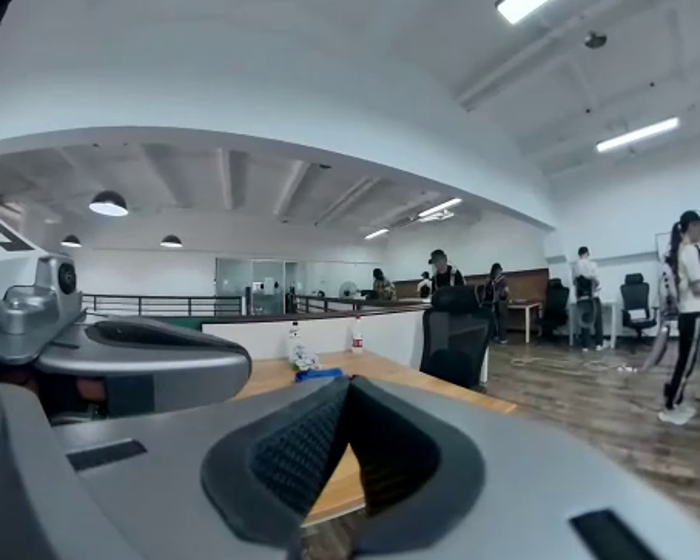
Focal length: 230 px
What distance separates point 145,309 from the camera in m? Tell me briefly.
Estimated at 4.45 m.
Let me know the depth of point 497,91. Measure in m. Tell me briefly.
Roughly 1.93 m.
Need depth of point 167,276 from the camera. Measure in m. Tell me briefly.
I'd estimate 4.73 m.
